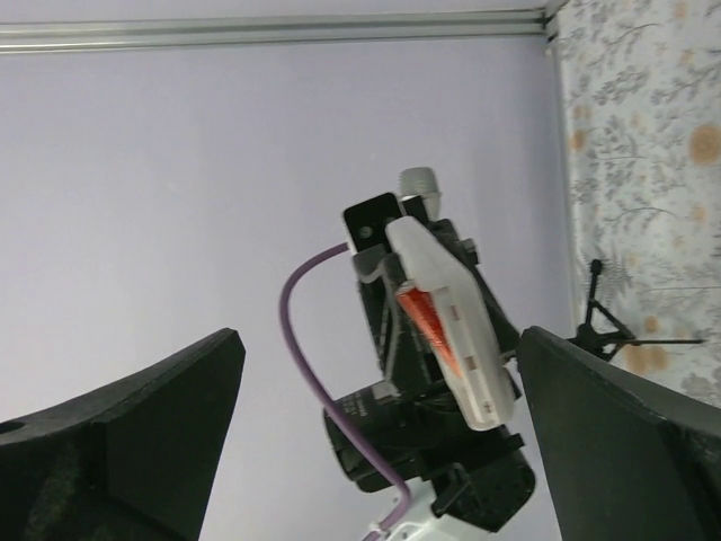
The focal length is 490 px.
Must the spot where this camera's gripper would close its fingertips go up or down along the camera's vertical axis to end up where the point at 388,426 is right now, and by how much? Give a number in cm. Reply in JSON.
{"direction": "down", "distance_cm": 8.4}

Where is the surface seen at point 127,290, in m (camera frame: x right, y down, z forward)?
(-0.345, 0.029, 0.737)

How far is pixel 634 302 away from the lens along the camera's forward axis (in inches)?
22.77

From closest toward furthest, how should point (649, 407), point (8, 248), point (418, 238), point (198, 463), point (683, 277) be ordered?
point (649, 407) < point (198, 463) < point (418, 238) < point (683, 277) < point (8, 248)

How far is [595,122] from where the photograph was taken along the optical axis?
0.623 m

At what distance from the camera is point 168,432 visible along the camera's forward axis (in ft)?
0.323

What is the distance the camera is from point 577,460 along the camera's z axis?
3.99 inches

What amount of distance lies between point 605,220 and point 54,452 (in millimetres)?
668

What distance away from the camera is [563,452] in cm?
10.9

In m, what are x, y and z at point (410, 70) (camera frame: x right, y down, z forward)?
(0.080, -0.314, 0.763)

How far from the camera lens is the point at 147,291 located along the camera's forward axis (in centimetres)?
74.0

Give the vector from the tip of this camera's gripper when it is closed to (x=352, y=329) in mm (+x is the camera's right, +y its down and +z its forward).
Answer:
(-19, 74, 628)

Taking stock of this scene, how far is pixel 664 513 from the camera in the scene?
0.069 m

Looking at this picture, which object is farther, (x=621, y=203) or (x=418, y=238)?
(x=621, y=203)

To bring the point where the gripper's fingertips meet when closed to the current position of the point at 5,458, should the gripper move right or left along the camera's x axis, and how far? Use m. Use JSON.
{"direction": "left", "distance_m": 0.048}

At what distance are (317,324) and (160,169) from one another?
0.327 metres

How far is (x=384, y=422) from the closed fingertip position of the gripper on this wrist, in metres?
0.192

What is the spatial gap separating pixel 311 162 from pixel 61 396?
510 mm

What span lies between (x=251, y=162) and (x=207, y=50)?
0.571ft

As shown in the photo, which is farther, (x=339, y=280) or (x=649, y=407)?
(x=339, y=280)

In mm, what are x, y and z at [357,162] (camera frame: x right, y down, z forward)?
(-3, -168, 763)

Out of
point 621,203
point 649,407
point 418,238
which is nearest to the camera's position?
point 649,407

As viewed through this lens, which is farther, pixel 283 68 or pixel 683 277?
pixel 283 68

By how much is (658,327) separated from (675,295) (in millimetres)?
49

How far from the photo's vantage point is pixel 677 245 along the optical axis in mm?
500

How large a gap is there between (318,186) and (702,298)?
524mm

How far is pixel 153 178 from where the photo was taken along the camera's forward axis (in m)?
0.732
